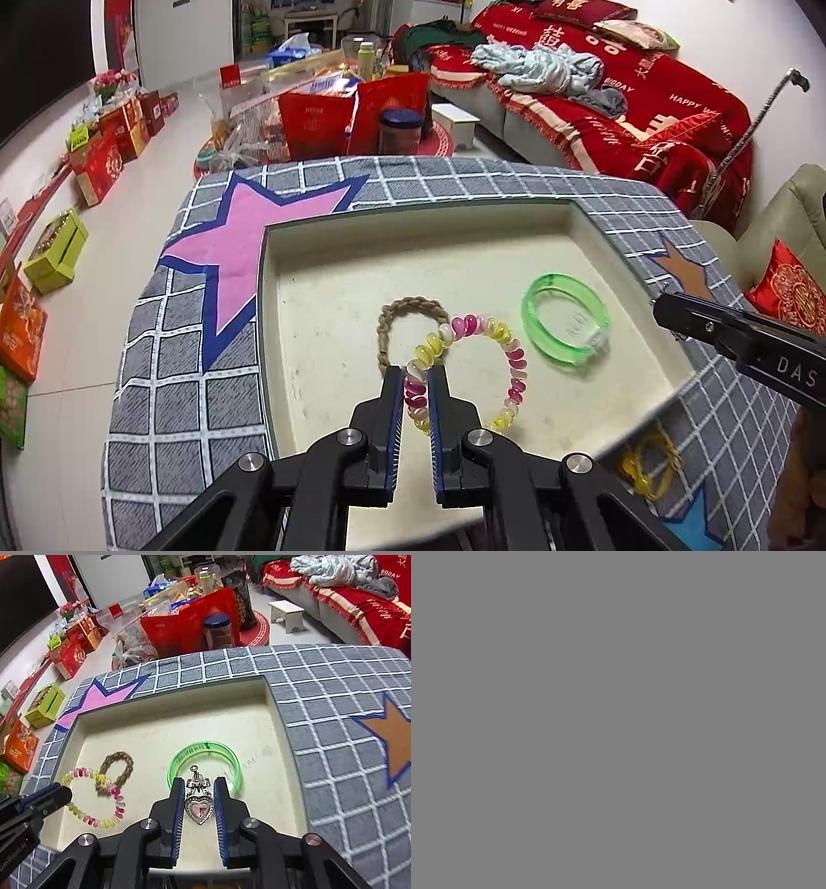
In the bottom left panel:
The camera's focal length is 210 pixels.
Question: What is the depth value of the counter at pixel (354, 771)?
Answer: Roughly 175 mm from the viewpoint.

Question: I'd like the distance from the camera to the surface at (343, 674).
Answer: I'd estimate 270 mm.

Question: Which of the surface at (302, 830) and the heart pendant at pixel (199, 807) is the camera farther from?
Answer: The surface at (302, 830) is farther.

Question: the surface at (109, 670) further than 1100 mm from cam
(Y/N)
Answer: Y

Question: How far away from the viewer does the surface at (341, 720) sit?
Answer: I'd say 219 mm.

